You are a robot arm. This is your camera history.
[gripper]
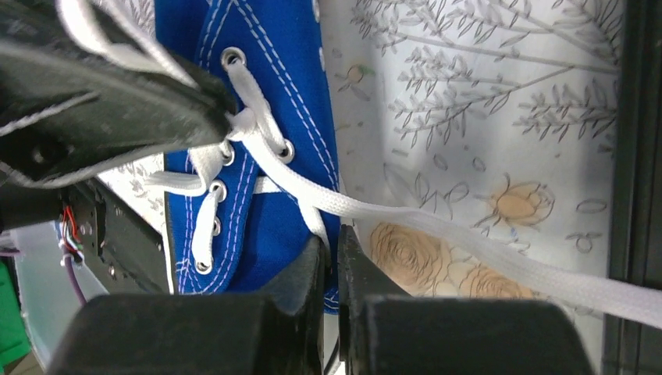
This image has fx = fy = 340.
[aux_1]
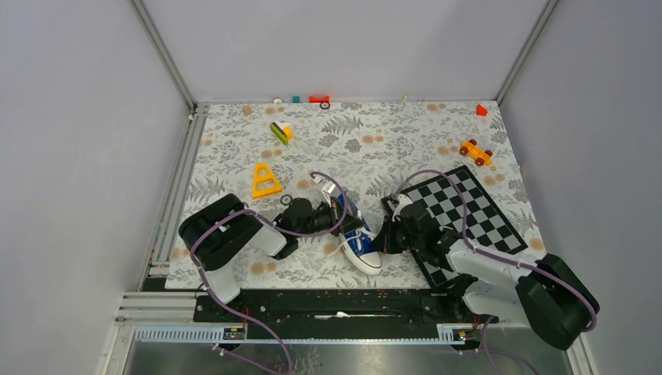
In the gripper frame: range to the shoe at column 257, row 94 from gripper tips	7 centimetres
